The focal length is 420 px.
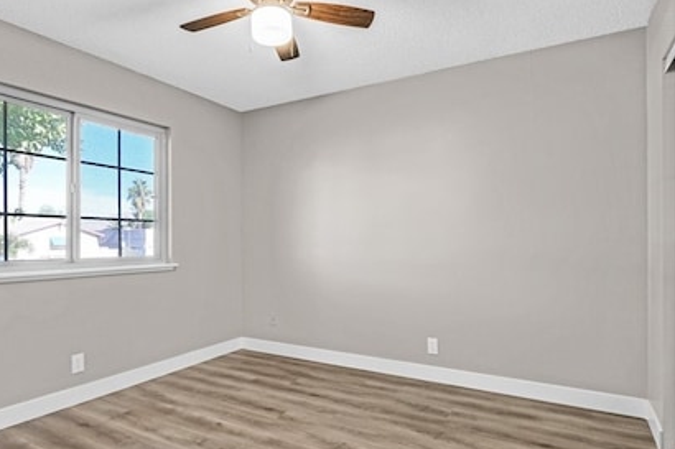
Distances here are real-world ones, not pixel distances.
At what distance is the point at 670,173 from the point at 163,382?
3.69 m

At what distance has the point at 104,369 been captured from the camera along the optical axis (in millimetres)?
3155

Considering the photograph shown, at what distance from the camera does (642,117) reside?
279 cm

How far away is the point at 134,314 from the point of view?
342 cm

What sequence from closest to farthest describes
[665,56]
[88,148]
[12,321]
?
[665,56] < [12,321] < [88,148]

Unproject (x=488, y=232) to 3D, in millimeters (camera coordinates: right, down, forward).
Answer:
(1157, 72, 3280)

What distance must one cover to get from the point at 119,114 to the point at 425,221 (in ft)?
8.59

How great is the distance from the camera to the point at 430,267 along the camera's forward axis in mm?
3509

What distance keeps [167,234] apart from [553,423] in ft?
10.9

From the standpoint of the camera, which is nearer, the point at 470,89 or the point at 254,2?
the point at 254,2

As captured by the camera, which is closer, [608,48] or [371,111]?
[608,48]

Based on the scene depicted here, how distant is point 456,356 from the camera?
3360 mm

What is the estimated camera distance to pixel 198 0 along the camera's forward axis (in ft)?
8.20

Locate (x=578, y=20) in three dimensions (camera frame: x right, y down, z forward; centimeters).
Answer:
(150, -126, 272)

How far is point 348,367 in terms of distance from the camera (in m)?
3.81

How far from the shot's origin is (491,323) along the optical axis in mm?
3238

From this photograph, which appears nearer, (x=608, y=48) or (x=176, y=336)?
(x=608, y=48)

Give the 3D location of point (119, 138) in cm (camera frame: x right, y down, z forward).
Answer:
(-181, -70, 353)

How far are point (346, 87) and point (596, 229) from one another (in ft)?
7.67

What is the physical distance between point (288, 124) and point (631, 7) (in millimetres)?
2825

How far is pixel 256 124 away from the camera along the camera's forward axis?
450cm

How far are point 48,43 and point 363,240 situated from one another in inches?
109

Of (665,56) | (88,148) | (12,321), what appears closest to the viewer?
(665,56)
